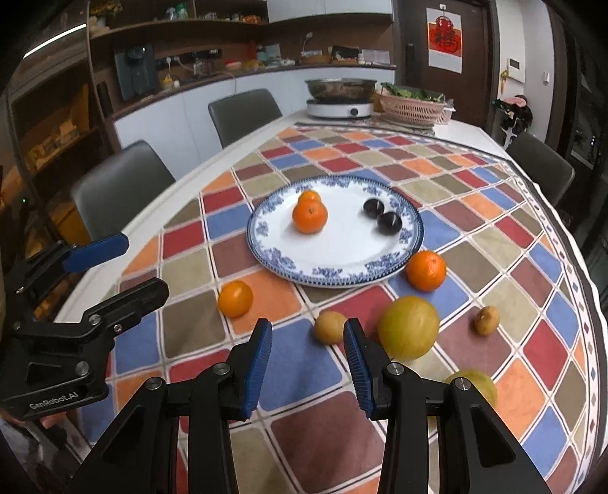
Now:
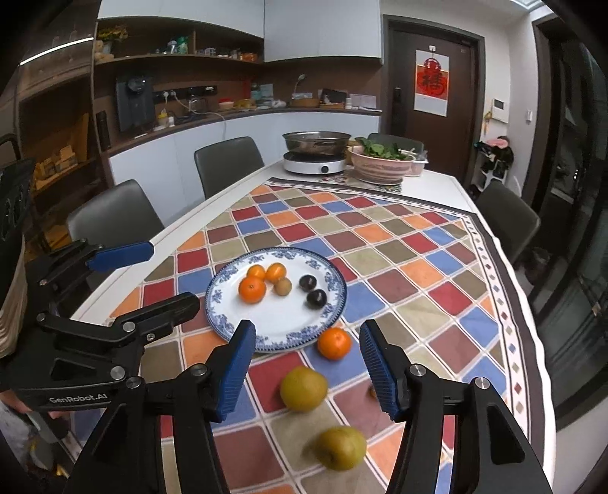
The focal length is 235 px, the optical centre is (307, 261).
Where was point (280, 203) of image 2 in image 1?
[314, 141]
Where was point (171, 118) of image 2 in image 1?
[176, 82]
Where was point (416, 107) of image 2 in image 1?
[431, 63]
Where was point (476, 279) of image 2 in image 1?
[530, 217]
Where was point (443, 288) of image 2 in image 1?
[505, 222]
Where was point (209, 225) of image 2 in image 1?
[236, 166]
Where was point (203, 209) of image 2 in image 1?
[225, 154]
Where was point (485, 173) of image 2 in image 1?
[504, 130]
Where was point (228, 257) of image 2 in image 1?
[266, 191]
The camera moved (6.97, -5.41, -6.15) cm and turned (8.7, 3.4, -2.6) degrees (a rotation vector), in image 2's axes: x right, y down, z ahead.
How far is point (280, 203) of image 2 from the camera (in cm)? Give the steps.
Same point in image 1: (314, 141)
Lens distortion: too large to triangulate
Estimated depth ≈ 63.7 cm
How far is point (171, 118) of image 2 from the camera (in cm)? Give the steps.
Same point in image 1: (176, 82)
Lens distortion: too large to triangulate
Estimated depth ≈ 114.4 cm
